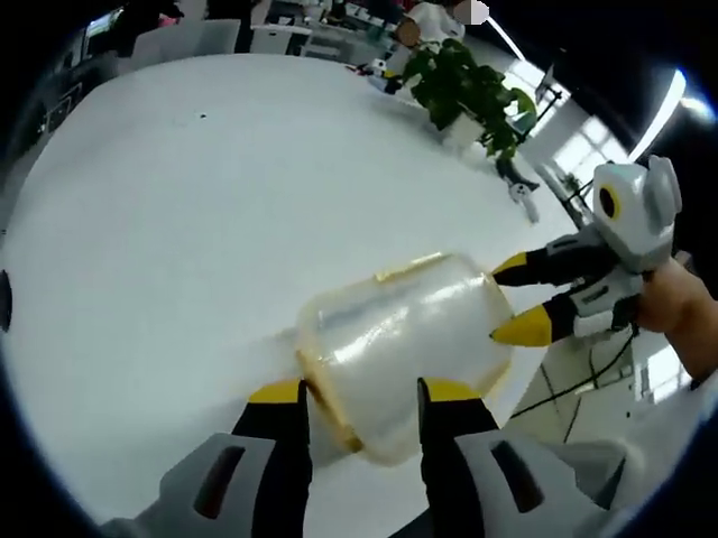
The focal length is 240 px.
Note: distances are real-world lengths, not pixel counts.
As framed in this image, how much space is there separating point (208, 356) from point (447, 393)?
16.7 centimetres

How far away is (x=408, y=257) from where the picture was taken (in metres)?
0.28

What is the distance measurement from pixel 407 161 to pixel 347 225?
0.23 meters

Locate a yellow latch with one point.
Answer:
(410, 267)

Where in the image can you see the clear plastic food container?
[397,346]

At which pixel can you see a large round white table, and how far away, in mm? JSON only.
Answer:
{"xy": [168, 223], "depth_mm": 176}

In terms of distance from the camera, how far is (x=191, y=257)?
0.573 ft

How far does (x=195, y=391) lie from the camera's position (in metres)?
0.13

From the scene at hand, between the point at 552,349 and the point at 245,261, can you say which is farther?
the point at 552,349

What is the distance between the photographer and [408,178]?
37.4 centimetres

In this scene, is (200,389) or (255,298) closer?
(200,389)

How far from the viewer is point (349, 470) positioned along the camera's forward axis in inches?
5.58

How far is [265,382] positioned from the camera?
15.6 cm

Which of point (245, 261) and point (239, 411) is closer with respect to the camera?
point (239, 411)

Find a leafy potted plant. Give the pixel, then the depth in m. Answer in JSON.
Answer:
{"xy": [466, 91], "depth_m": 0.393}

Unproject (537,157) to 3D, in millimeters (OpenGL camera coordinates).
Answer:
(3431, 2241, -3383)

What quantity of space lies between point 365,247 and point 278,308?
11.7 cm

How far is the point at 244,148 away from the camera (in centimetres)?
26.5

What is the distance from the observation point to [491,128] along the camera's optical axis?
1.502 ft

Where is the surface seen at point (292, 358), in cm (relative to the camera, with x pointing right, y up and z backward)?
(-5.8, -7.0, -17.5)

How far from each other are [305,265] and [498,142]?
1.900ft
